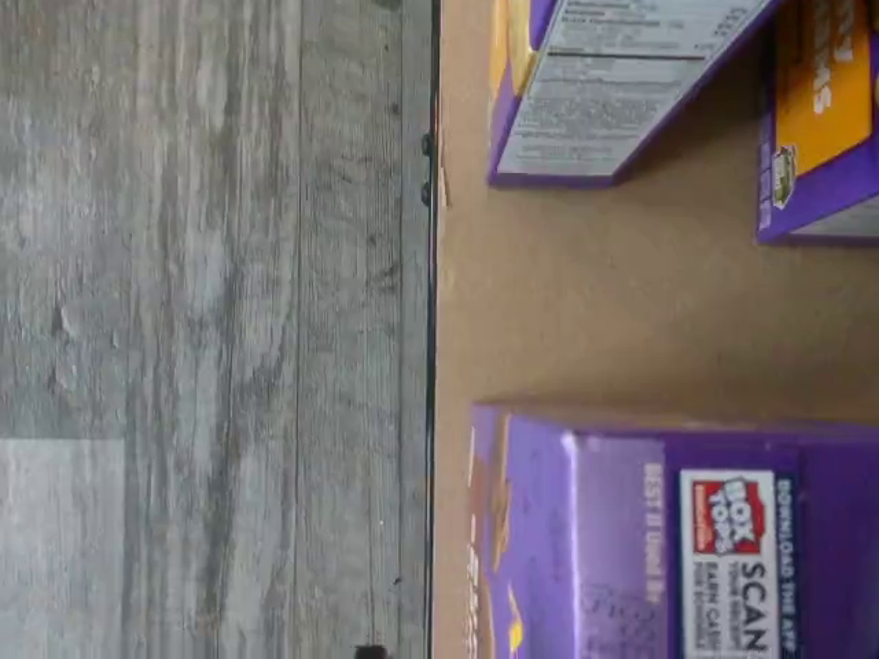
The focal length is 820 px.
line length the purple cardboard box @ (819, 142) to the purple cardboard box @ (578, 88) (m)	0.103
